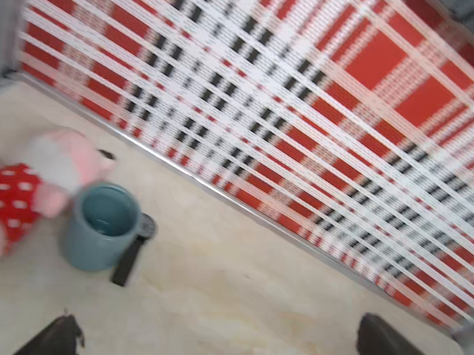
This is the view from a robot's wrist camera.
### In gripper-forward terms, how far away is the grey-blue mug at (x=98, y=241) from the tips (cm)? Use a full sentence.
The axial distance from the jaws to the grey-blue mug at (x=98, y=241) is 18.2cm.

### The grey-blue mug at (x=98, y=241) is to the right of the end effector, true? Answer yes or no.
no

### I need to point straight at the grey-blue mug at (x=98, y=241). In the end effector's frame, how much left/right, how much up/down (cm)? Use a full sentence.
The sideways and vertical offset from the gripper's axis to the grey-blue mug at (x=98, y=241) is 12.4cm to the left and 12.1cm down.

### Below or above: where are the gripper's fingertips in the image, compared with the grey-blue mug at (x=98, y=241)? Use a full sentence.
The gripper's fingertips appear below the grey-blue mug at (x=98, y=241) in the image.

